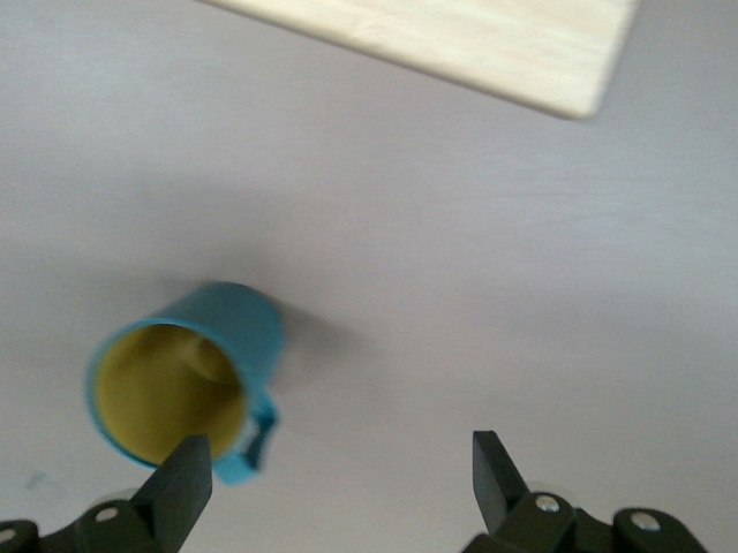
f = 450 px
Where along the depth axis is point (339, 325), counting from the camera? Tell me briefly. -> The camera's distance to point (339, 325) comes out to 12.0 inches.
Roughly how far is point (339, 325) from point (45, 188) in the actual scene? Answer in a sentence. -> The direct distance between point (339, 325) and point (45, 188) works out to 8.4 inches.
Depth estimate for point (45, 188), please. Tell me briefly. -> The camera is separated from point (45, 188) by 11.4 inches.
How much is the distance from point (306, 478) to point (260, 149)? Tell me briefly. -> Going straight from point (306, 478) to point (260, 149) covers 9.3 inches.
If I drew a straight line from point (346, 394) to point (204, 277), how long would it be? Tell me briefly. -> Straight-line distance, point (346, 394) to point (204, 277): 5.0 inches.
